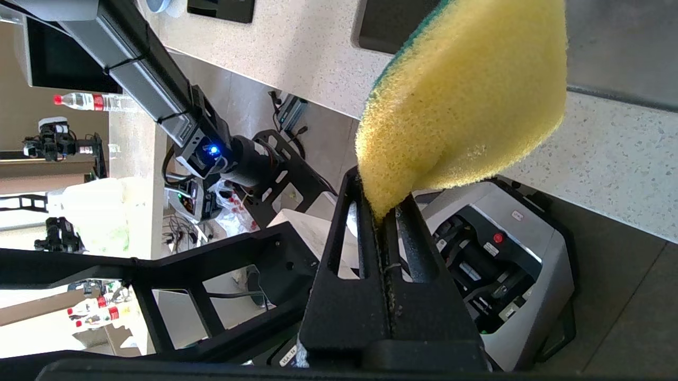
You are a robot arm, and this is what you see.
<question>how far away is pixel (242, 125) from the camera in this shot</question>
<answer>Approximately 2270 millimeters.</answer>
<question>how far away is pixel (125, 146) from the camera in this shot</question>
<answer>Approximately 1373 millimeters.</answer>
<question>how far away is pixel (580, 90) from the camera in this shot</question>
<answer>Approximately 337 millimeters.</answer>
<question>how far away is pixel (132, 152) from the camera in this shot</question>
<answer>Approximately 1317 millimeters.</answer>
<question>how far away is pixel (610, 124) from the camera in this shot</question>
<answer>Approximately 312 millimeters.</answer>
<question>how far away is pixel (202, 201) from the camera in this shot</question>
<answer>Approximately 2299 millimeters.</answer>
